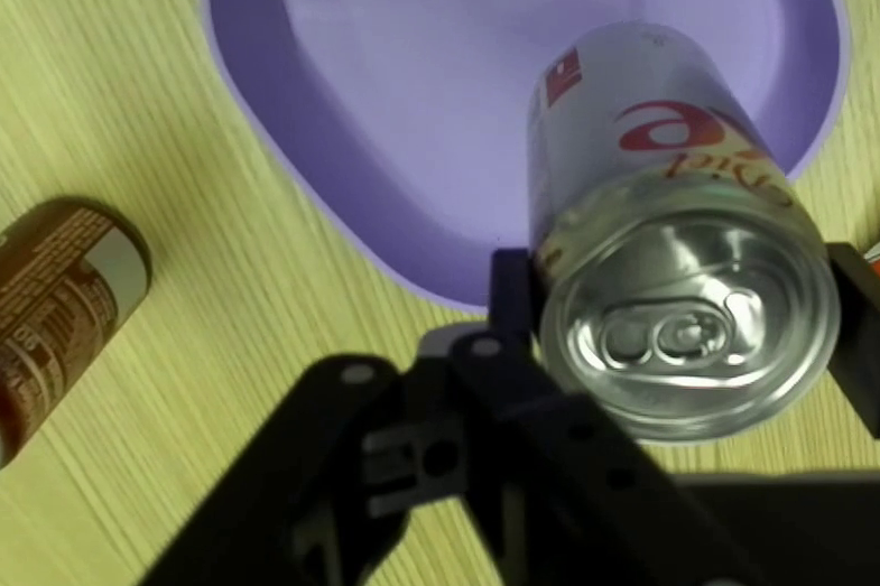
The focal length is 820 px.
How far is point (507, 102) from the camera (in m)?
0.299
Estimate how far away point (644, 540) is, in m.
0.074
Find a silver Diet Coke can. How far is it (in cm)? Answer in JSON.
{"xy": [692, 299], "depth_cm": 14.3}
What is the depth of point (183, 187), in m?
0.326
